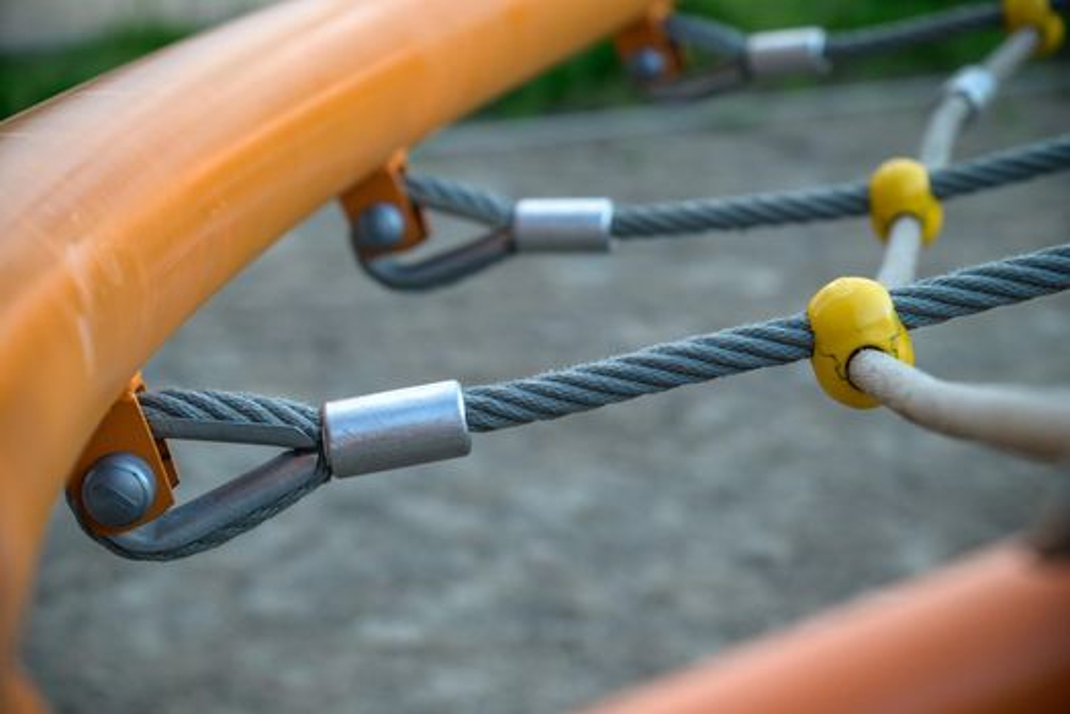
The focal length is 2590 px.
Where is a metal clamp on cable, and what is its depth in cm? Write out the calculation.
Pixel: (395, 429)
Edge pixels: (323, 443), (464, 417)
Apparent size = √((464 - 323)² + (443 - 417)²) = 143 px
Actual size ≈ 4.5 cm
Distance = focal length · actual size / apparent size = 2590 · 4.5 / 143 = 81.5 cm
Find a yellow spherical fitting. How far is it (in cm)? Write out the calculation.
Pixel: (852, 333)
Edge pixels: (842, 402), (862, 278)
Apparent size = √((862 - 842)² + (402 - 278)²) = 126 px
Actual size ≈ 4.0 cm
Distance = focal length · actual size / apparent size = 2590 · 4.0 / 126 = 82.2 cm
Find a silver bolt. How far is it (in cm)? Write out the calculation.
Pixel: (119, 490)
Edge pixels: (92, 519), (143, 460)
Apparent size = √((143 - 92)² + (519 - 460)²) = 78 px
Actual size ≈ 2.5 cm
Distance = focal length · actual size / apparent size = 2590 · 2.5 / 78 = 83.0 cm
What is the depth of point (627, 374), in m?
0.84
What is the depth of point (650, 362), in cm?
84.4
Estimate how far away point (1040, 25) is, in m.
1.20
